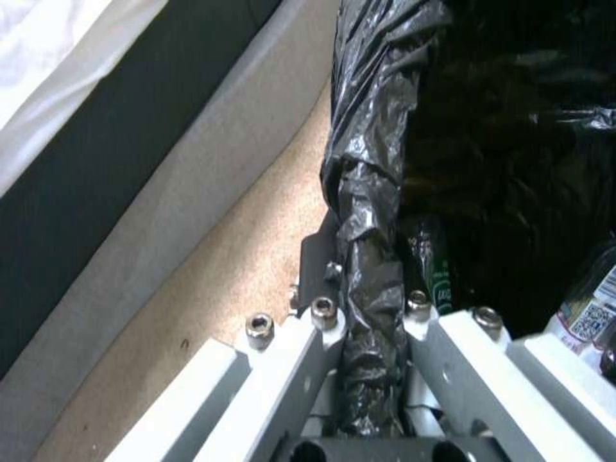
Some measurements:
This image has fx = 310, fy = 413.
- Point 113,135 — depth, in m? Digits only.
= 0.441
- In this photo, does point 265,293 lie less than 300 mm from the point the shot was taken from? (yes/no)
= no
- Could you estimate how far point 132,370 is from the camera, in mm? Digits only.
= 607
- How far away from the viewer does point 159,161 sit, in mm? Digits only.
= 516
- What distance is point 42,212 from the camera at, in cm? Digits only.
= 40.4
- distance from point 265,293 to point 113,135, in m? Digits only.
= 0.300
